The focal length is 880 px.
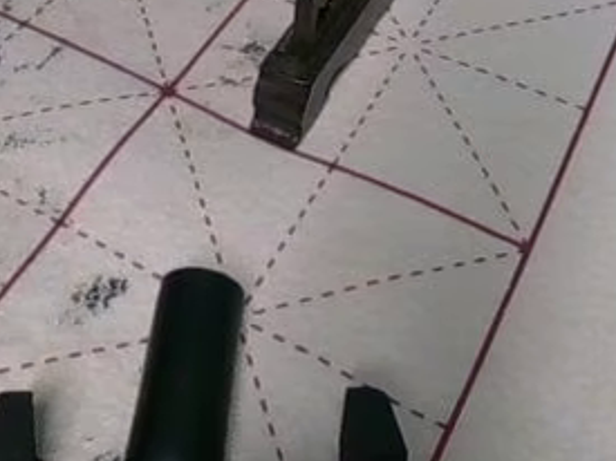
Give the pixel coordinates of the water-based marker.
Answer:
[187, 347]

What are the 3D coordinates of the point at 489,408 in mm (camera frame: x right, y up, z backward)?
(36, -36, -195)

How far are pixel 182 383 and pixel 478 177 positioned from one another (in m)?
0.096

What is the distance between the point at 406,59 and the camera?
24.9 cm

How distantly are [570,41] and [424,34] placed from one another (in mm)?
40

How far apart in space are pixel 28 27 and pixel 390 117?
0.107 metres

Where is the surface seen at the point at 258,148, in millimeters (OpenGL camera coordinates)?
(-13, 21, -228)

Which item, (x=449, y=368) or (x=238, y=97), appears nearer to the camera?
(x=449, y=368)

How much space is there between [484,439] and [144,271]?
0.081m

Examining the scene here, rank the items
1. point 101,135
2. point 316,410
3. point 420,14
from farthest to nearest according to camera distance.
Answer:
point 420,14 → point 101,135 → point 316,410

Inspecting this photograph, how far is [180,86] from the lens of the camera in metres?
0.237

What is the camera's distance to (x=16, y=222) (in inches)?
8.21

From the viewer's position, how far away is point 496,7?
0.862 feet

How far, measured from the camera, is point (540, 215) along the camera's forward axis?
0.733ft

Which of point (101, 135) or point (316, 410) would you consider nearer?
point (316, 410)

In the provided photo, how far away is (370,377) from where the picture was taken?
196mm

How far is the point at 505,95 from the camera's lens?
244 mm

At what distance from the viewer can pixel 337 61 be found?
229 millimetres
